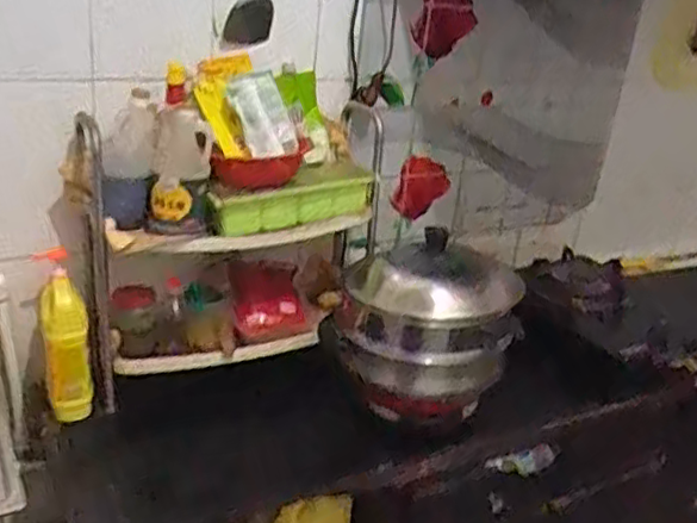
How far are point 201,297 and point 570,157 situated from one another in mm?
944

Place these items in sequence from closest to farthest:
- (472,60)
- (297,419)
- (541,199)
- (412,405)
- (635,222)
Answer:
(412,405)
(297,419)
(472,60)
(541,199)
(635,222)

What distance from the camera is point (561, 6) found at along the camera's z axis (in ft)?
5.002

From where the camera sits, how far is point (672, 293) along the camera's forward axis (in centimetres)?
174.8

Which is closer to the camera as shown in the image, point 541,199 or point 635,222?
point 541,199

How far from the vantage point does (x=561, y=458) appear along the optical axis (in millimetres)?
1238

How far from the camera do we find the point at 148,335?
112.0 cm

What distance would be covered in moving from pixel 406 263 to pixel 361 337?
130 mm

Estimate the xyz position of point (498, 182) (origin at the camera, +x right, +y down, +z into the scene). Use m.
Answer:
(0.316, -0.166, 1.568)

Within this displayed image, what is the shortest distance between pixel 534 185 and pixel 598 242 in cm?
30.2

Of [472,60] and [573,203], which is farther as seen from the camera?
[573,203]

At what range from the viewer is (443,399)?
109.7cm

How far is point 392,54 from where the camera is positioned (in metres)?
1.352

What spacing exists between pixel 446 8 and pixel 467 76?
0.453 ft

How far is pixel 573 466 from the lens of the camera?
1.263 m

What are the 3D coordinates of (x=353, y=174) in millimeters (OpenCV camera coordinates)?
(8, -137, 1176)

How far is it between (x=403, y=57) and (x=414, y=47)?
30mm

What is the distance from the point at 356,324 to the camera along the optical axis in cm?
110.5

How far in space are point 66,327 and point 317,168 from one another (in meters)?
0.440

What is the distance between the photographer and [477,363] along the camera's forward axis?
1.078m

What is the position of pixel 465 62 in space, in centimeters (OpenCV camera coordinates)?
(22.6, -38.5, 143.9)

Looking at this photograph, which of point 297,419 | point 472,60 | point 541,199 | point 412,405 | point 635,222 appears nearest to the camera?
point 412,405

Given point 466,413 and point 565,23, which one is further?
point 565,23
